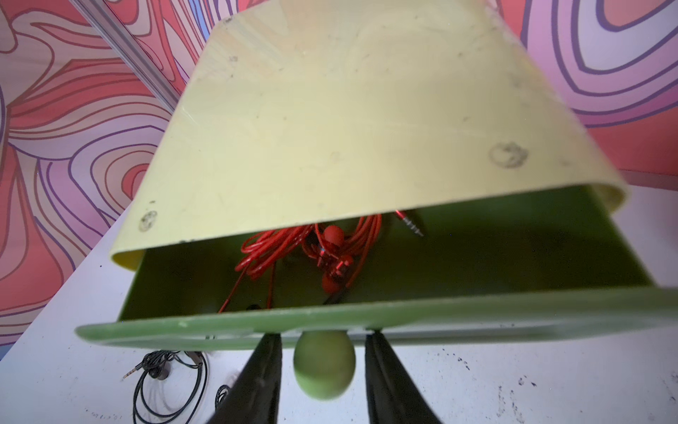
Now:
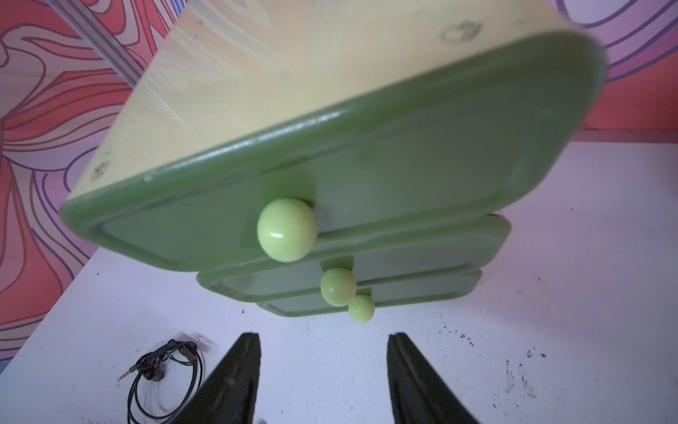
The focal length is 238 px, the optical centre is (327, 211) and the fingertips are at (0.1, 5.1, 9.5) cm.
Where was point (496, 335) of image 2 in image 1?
[491, 361]
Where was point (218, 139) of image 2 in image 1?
[271, 219]
